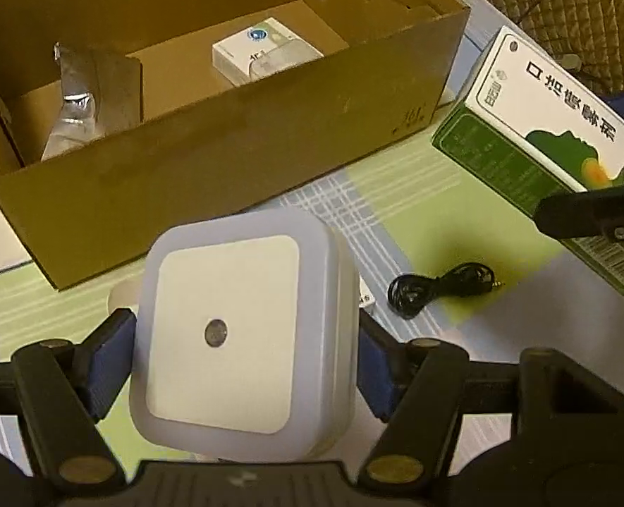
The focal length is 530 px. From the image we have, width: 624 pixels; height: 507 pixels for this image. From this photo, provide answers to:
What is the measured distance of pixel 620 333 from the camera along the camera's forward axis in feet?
1.198

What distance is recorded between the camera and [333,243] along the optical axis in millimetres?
124

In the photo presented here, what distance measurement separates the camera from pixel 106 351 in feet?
0.376

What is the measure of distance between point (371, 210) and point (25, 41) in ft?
1.056

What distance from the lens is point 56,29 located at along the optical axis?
0.379 m

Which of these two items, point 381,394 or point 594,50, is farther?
point 594,50

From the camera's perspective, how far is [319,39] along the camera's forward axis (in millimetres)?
489

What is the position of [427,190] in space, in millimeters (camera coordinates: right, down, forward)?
(94, -49, 416)

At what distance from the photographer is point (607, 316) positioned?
0.371m

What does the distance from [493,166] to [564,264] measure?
246mm

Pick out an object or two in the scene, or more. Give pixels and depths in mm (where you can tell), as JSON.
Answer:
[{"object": "silvery foil pouch", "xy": [77, 115], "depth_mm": 337}, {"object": "square white night light", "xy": [240, 340], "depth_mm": 125}, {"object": "open cardboard box", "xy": [176, 164], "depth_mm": 293}, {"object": "green-and-white oral spray carton", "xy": [550, 136], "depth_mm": 181}, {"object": "small white box", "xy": [261, 55], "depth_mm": 433}, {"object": "coiled black cable", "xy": [437, 288]}]

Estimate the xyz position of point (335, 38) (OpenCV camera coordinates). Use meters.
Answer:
(0.027, -0.212, 0.492)

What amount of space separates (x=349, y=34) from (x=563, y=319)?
325mm

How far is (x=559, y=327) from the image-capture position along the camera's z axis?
0.365 m

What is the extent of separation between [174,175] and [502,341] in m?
0.250

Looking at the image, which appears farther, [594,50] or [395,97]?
[594,50]

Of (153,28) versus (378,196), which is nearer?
(378,196)

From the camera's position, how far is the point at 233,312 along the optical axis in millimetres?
128
